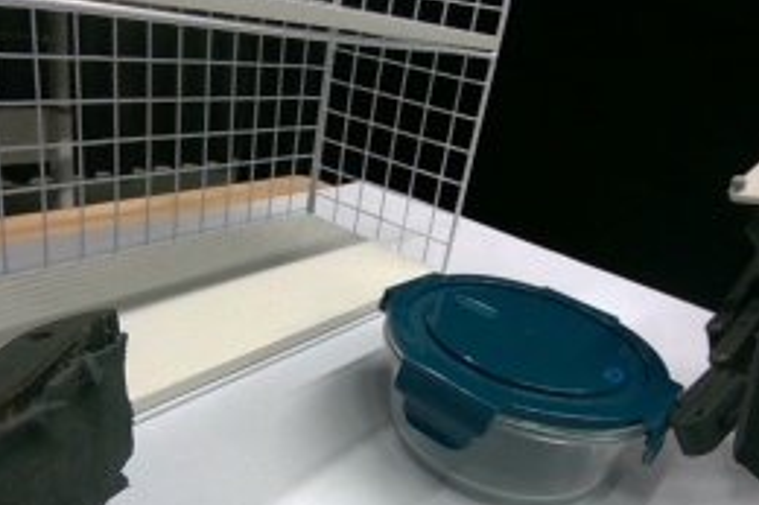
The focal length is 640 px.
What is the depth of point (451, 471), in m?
0.32
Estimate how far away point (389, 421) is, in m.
0.36
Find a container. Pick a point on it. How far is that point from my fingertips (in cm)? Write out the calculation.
Where the fingertips would meet: pixel (427, 357), depth ≈ 11.4 cm
Container: pixel (515, 383), depth ≈ 29.5 cm
Forward = object depth − fingertip depth = 29.5 − 11.4 = 18.1 cm
Right of the fingertips ≈ 5.6 cm
Down from the fingertips ≈ 2.4 cm
Straight-line distance = √(forward² + right² + down²) = √(18.1² + 5.6² + 2.4²) = 19.1 cm
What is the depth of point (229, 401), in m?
0.35
